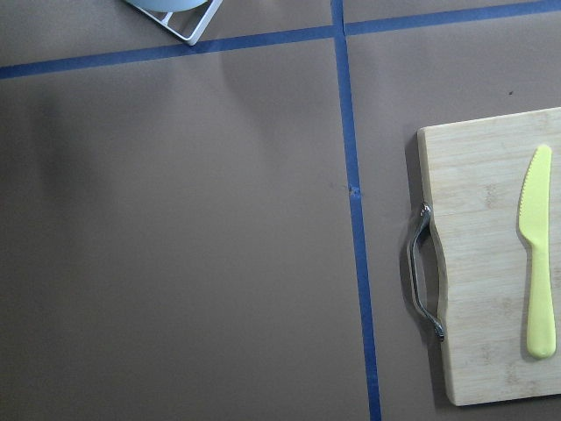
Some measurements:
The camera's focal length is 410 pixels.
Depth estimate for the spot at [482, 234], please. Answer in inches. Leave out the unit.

13.4

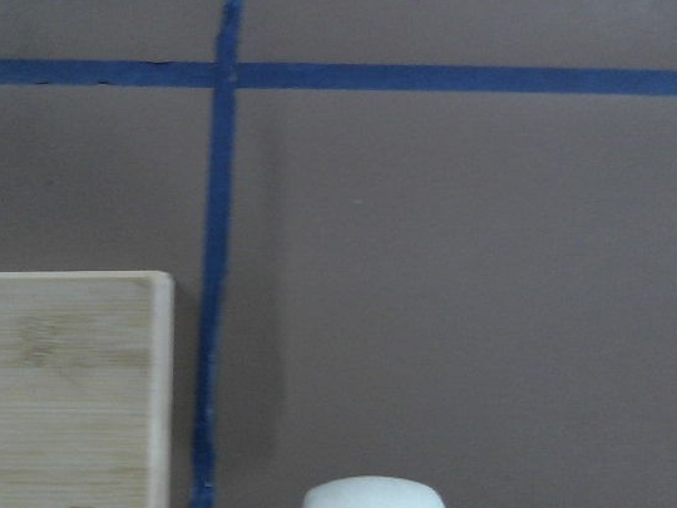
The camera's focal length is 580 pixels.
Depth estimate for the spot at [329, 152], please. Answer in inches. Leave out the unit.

9.2

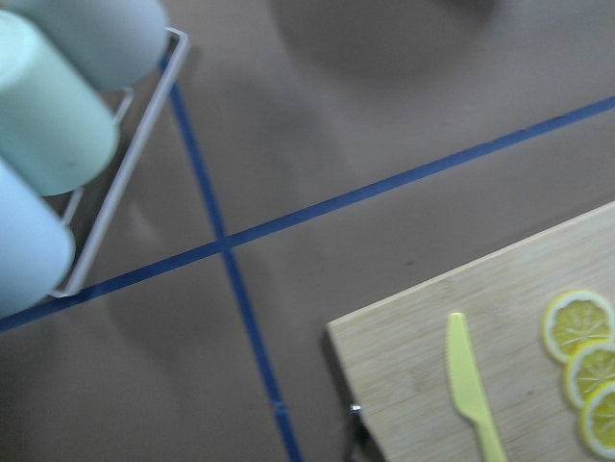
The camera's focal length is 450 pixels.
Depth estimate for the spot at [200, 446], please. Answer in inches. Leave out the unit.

12.7

